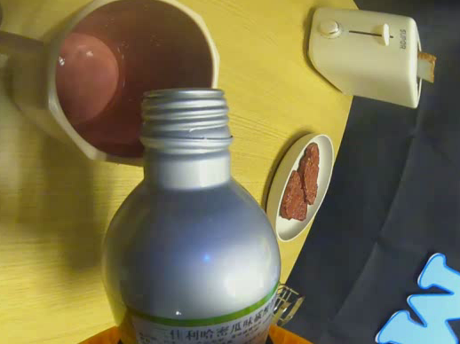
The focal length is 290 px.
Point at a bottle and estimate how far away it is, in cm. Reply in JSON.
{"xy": [190, 247], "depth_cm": 7.8}
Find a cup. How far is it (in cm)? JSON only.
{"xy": [111, 45], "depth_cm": 17.8}
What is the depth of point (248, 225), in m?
0.09
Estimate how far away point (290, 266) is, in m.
0.69
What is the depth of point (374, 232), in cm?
62.1
